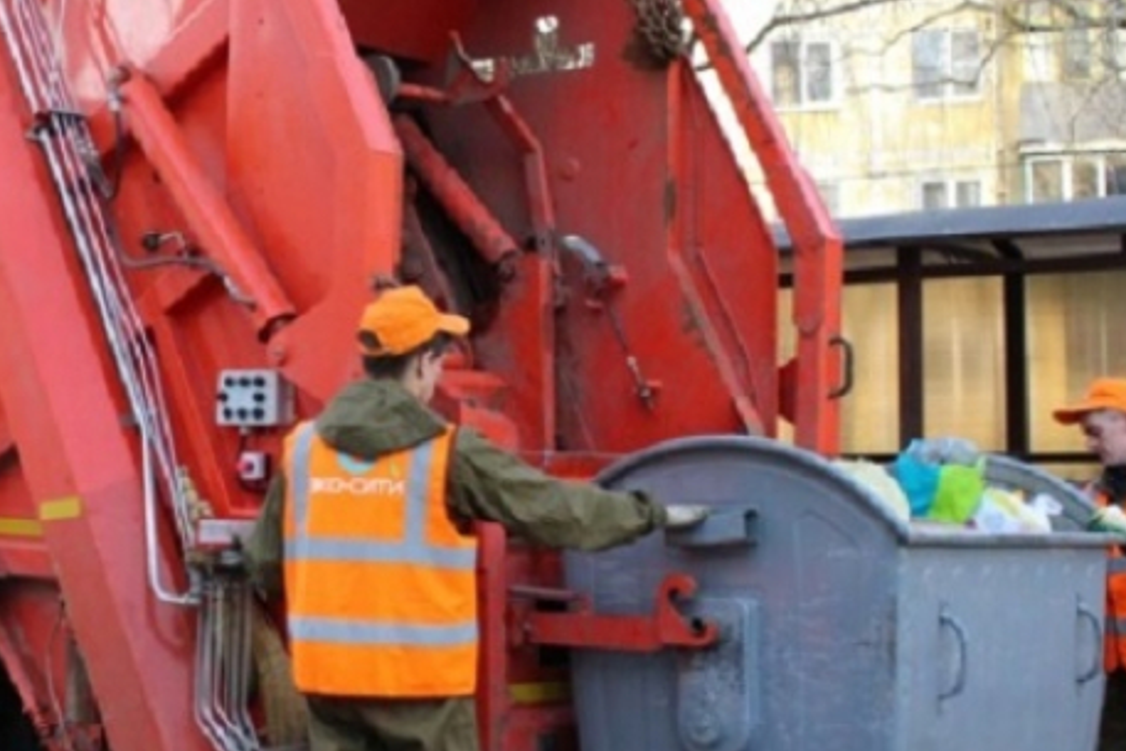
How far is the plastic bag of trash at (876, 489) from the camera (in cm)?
419.5
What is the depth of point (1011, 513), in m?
4.625
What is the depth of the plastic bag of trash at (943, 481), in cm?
458.6
